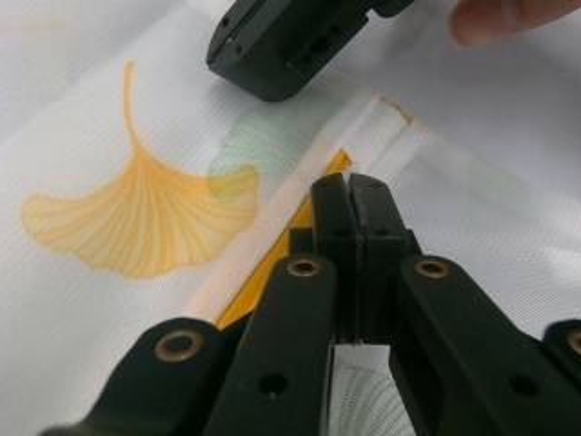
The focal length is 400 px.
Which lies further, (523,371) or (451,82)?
(451,82)

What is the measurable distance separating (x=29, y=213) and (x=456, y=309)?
9.2 cm

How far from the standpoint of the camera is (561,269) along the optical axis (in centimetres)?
11.6

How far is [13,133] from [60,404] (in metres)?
0.064

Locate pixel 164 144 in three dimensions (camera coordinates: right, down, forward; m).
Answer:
(-0.033, -0.020, 0.107)

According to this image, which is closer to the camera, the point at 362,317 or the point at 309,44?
the point at 362,317

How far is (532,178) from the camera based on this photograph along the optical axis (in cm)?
13.4

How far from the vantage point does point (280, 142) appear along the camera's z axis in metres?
0.116

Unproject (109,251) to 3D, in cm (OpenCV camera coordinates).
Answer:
(-4.1, 0.8, 9.4)

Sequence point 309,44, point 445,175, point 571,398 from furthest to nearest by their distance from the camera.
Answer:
point 445,175, point 309,44, point 571,398

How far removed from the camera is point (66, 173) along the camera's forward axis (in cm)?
9.8

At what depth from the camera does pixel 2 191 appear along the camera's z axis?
0.307 ft

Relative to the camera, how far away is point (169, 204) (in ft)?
0.332

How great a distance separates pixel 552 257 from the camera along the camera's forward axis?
117 mm

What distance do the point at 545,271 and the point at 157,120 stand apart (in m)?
0.123

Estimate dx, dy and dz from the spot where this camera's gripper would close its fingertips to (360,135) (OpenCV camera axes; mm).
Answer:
(9, -21, 15)

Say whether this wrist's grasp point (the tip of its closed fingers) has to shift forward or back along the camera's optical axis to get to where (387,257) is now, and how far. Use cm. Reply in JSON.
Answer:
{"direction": "back", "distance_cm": 4.4}

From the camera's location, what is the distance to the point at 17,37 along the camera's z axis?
0.109 m

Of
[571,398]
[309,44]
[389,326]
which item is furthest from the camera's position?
[309,44]

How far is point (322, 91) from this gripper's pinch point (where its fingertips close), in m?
0.040

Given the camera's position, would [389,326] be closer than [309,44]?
Yes

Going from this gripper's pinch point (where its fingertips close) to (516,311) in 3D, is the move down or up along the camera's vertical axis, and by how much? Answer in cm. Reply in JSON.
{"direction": "down", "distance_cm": 3.1}

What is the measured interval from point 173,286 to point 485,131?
0.117 meters

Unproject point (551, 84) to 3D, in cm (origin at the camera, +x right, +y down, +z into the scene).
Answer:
(11.0, -5.6, 15.7)

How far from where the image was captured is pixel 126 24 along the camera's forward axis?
119 millimetres

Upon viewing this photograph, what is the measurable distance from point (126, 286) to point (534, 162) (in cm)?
13.9

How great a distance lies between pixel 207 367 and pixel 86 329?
0.178 ft
